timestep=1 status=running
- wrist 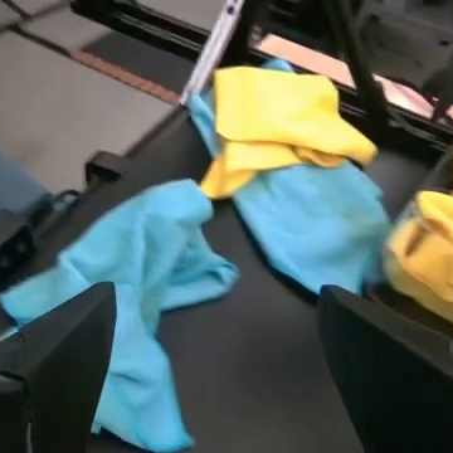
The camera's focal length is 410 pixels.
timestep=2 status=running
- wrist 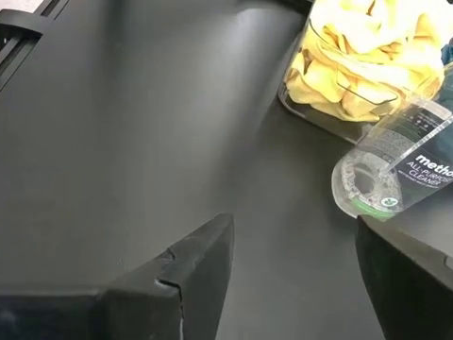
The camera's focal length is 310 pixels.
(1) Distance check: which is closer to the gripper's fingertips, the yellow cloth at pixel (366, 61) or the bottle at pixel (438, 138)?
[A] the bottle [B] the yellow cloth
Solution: [A]
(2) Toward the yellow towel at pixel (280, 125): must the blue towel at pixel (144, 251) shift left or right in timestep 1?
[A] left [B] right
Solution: [B]
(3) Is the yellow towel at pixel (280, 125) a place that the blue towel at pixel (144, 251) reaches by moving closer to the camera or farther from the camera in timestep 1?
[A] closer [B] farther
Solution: [B]
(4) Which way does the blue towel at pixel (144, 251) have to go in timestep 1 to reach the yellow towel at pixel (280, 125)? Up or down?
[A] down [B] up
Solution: [B]
